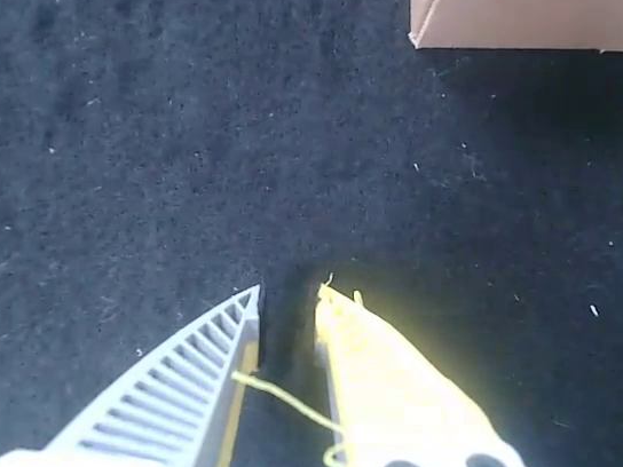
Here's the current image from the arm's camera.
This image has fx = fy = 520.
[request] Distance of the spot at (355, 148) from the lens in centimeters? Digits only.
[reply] 13.5
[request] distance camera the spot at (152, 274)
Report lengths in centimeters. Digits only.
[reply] 13.5
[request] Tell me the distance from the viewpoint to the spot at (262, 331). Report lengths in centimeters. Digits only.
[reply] 13.1
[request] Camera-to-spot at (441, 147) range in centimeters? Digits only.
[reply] 13.5
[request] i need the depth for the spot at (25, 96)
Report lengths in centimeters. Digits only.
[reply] 13.7
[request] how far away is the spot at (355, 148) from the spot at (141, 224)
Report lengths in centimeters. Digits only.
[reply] 5.9
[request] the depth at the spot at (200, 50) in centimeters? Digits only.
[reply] 13.7
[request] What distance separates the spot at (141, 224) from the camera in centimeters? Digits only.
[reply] 13.6
